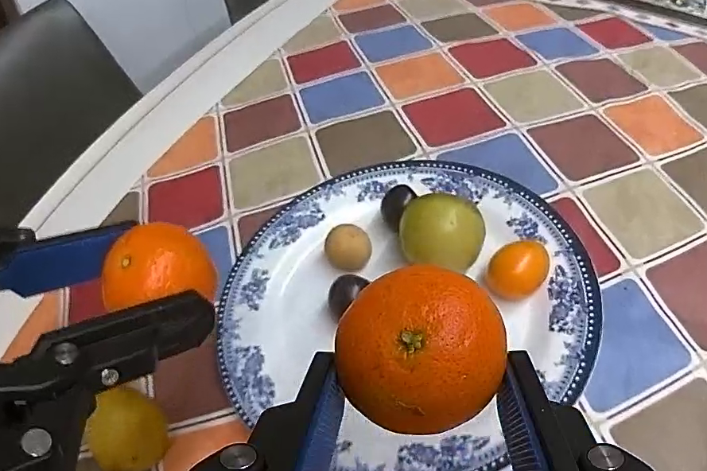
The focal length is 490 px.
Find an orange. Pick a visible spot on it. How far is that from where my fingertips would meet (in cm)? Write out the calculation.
Where the fingertips would meet: pixel (424, 368), depth ≈ 12.9 cm
Orange: pixel (419, 347), depth ≈ 10.2 cm
Forward = object depth - fingertip depth = 10.2 - 12.9 = -2.7 cm
Right of the fingertips ≈ -0.1 cm
Down from the fingertips ≈ -1.3 cm
Straight-line distance = √(forward² + right² + down²) = √((-2.7)² + (-0.1)² + (-1.3)²) = 3.0 cm
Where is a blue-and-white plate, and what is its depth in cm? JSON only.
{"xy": [273, 308], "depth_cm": 27.9}
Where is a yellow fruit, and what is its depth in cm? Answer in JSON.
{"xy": [127, 437], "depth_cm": 19.6}
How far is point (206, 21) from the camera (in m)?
1.051
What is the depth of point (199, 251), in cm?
13.8
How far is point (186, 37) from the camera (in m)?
1.018
